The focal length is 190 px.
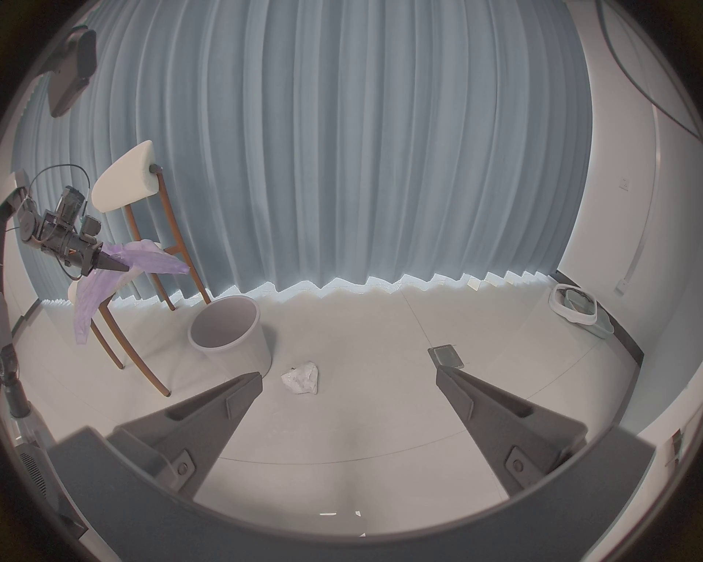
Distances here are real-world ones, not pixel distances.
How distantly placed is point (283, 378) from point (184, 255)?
60.1 cm

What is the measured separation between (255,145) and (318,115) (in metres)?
0.252

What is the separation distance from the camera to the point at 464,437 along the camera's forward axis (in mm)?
399

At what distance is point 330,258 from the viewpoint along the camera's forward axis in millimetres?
935

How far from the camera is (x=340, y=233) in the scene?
891 millimetres

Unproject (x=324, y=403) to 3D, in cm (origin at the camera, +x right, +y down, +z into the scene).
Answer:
(-7.8, 37.3, 52.2)

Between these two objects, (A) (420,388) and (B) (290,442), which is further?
(A) (420,388)

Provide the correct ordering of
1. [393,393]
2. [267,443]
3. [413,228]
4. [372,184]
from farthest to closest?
[413,228] > [372,184] > [393,393] > [267,443]

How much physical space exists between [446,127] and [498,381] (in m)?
1.036

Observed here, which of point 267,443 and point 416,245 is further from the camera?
point 416,245

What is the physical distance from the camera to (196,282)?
2.190 ft

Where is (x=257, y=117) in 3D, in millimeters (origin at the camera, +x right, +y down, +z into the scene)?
(-330, -587, 500)

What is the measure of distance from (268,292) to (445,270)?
1.001 m

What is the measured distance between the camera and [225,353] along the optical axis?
0.419 m

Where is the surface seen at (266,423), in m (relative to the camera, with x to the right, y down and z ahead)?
(-0.248, 0.419, 0.453)

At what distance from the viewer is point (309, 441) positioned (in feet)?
1.386

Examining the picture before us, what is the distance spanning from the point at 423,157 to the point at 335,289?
30.10 inches

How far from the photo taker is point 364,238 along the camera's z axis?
0.850 m

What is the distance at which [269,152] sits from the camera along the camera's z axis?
61.0 cm

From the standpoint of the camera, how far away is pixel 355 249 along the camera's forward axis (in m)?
0.897

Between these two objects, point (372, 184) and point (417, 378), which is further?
point (372, 184)

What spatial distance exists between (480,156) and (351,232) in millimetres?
721

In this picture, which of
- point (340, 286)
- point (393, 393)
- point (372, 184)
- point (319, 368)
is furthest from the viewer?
point (340, 286)
